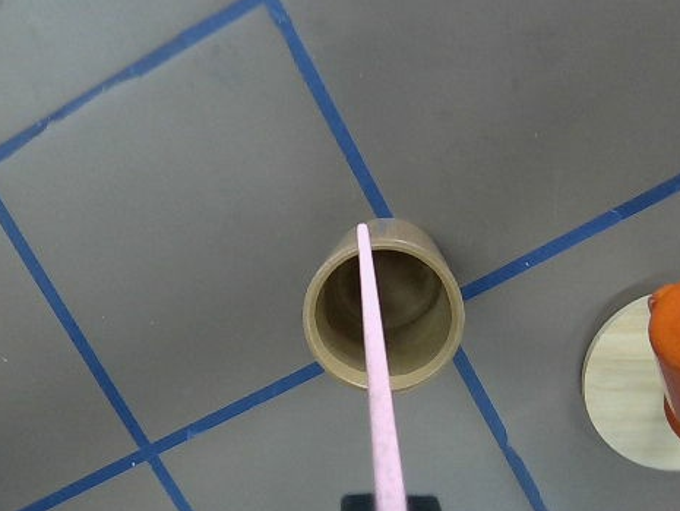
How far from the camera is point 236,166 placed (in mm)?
466

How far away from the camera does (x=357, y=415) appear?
483 mm

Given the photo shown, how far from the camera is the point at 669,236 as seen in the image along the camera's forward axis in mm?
446

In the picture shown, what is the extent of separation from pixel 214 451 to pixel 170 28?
0.983 ft

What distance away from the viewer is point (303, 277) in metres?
0.472

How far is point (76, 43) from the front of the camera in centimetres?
46.5

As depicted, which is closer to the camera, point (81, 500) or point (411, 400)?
point (411, 400)

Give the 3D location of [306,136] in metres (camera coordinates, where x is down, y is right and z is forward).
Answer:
(-0.079, -0.023, 0.459)

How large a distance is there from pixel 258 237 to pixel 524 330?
0.195 meters

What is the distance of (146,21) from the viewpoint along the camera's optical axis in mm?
459

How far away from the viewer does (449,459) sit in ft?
1.579

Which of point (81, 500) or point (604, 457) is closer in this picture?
point (604, 457)

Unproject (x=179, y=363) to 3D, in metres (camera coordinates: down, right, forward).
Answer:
(0.079, -0.117, 0.490)

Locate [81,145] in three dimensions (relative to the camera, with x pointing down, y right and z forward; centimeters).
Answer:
(-7.6, -18.0, 47.4)

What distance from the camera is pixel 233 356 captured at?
1.592ft

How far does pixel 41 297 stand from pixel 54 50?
173mm

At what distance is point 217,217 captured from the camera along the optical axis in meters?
0.472

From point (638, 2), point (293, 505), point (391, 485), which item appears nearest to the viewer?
point (391, 485)

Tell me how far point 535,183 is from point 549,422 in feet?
0.549

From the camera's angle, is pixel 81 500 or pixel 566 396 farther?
pixel 81 500

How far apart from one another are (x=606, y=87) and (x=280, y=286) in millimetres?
252

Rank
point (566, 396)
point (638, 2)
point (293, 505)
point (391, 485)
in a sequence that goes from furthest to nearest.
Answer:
point (293, 505), point (566, 396), point (638, 2), point (391, 485)

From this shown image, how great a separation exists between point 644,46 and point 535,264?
152mm
